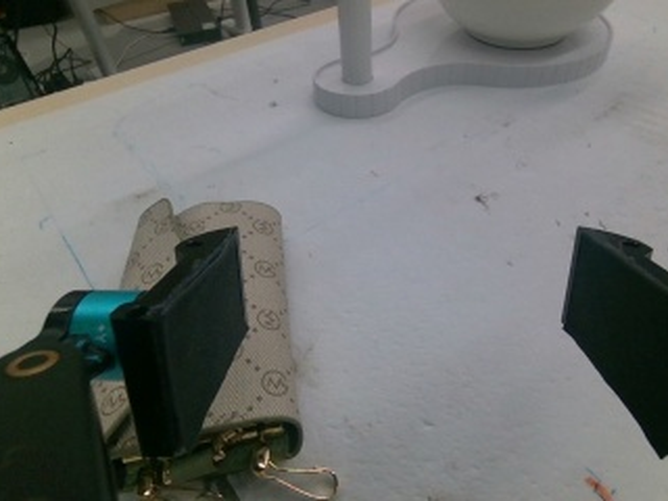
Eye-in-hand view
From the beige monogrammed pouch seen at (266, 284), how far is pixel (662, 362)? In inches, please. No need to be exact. 5
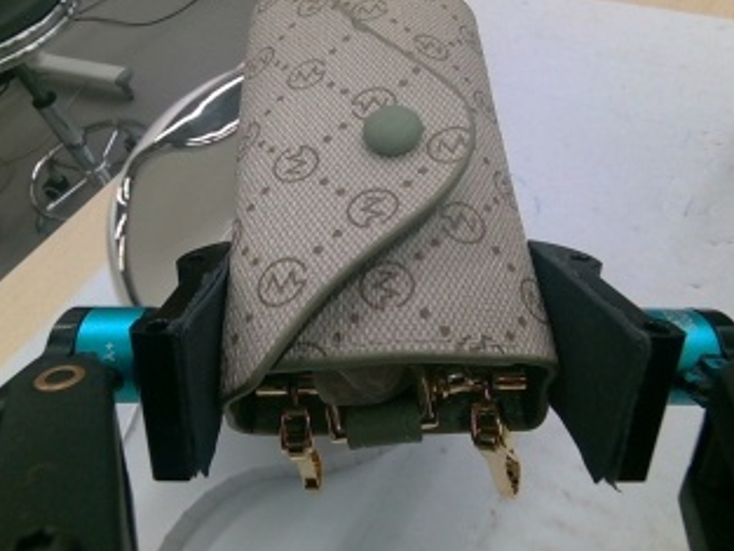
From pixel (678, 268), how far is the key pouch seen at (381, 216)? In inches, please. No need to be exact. 9
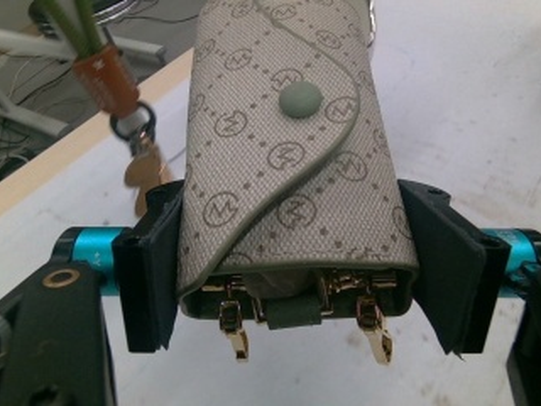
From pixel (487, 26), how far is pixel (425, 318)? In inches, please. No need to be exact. 14
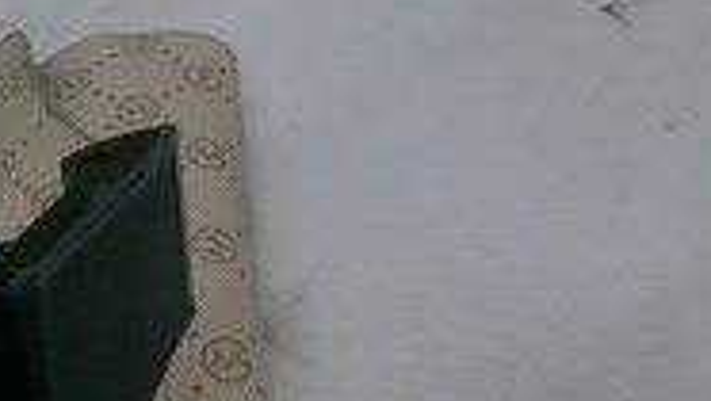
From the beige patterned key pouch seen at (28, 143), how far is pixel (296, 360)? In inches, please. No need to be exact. 3
